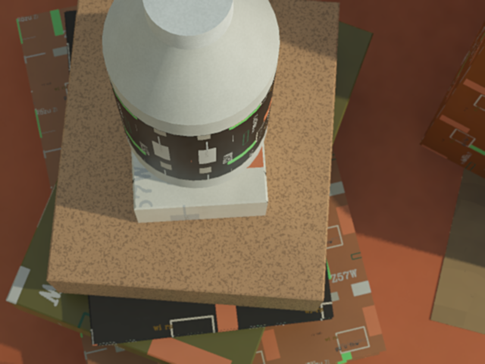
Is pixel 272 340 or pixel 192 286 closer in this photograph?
pixel 192 286

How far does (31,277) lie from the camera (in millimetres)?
569

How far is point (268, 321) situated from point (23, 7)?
0.254 m

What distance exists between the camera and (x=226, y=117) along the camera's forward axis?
0.400 m

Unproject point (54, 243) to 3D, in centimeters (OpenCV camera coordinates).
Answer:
(-8.8, 2.9, 52.0)

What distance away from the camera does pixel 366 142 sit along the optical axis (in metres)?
0.657

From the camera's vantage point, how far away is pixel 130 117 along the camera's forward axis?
42.5 cm

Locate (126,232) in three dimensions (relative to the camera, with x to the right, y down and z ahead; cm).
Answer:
(-5.4, 2.4, 52.2)

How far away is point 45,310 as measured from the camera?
56.5 cm

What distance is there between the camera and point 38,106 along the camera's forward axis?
63.0 centimetres

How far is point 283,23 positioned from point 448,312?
0.655 feet

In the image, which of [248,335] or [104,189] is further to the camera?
[248,335]

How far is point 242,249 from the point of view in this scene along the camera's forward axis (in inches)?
20.52

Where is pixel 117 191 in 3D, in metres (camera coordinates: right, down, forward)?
(-0.059, 0.004, 0.526)

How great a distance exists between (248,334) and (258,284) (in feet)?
0.183

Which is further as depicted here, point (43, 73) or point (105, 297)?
point (43, 73)

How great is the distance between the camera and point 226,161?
0.462 metres

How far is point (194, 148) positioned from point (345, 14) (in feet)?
0.897

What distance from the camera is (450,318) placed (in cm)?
63.3

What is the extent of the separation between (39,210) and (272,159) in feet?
0.573

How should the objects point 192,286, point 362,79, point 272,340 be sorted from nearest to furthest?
point 192,286, point 272,340, point 362,79

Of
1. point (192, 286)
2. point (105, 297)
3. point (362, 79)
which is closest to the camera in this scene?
point (192, 286)

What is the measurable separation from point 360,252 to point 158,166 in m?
0.180
